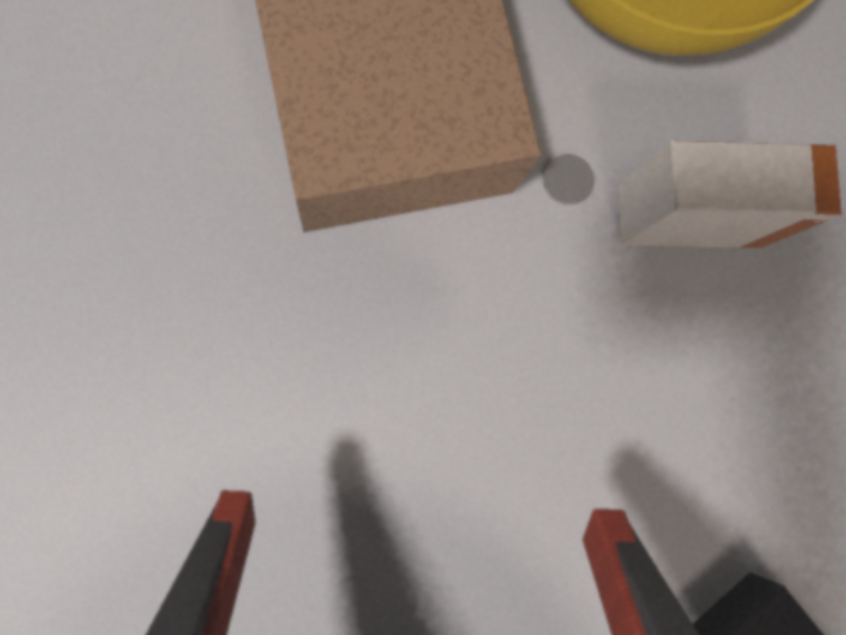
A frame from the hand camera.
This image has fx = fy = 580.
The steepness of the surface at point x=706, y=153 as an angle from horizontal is 0 degrees.
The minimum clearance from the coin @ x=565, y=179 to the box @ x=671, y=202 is 0.4 inches.
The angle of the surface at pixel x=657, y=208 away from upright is 0 degrees.
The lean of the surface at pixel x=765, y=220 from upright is 1 degree.
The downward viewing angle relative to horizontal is 78 degrees.
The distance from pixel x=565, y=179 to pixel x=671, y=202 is 1.8 inches.
